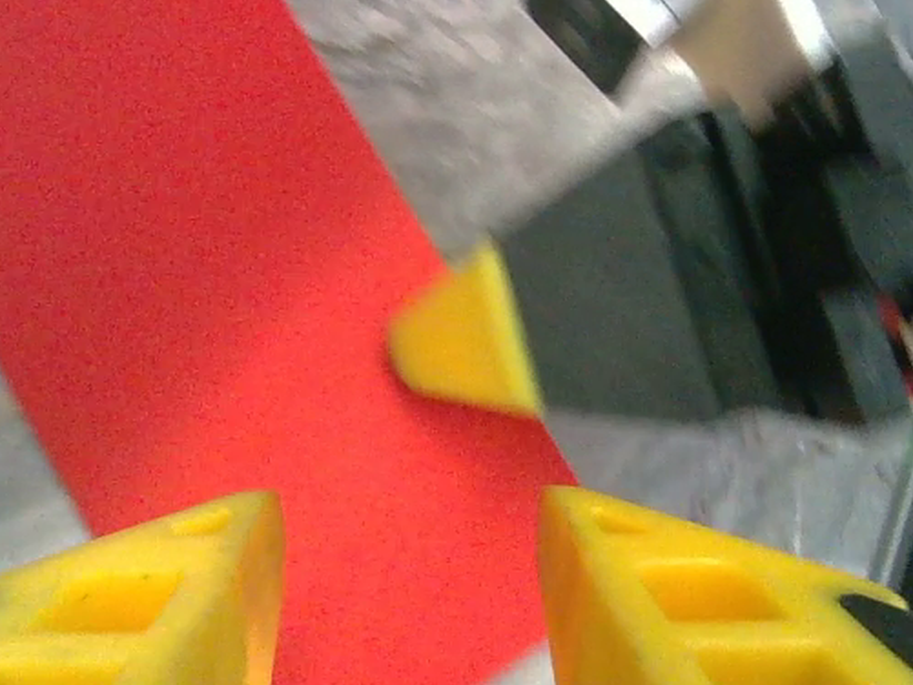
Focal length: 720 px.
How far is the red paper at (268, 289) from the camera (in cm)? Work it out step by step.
Physical span ≈ 11.0 cm
Edges: (35, 432), (406, 205)
Span in pixels = sqrt((406 - 35)^2 + (432 - 205)^2) = 435 px
Depth = focal length * physical span / span in pixels = 720 * 11.0 / 435 = 18.2 cm
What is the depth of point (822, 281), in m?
0.12
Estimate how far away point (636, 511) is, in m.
0.08
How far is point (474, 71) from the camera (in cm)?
25.1
